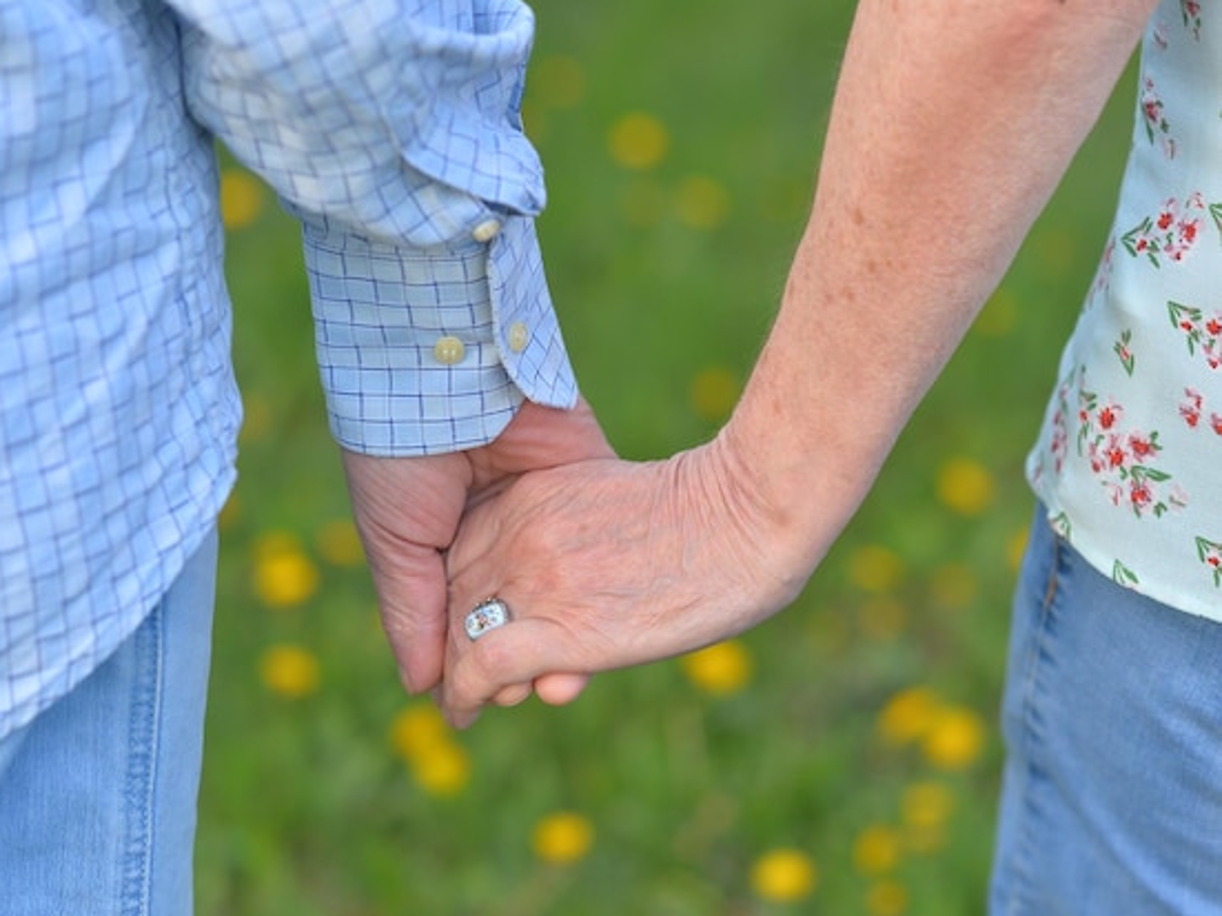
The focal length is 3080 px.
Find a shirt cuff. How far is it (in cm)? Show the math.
Pixel: (433, 336)
Endpoints: (316, 329), (564, 344)
Span in the image = √((564 − 316)² + (344 − 329)²) = 248 px
Physical span ≈ 9.5 cm
Distance = focal length × physical span / span in the image = 3080 × 9.5 / 248 = 118.0 cm
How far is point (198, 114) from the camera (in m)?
1.07
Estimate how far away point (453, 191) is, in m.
1.10
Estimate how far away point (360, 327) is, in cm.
117.6
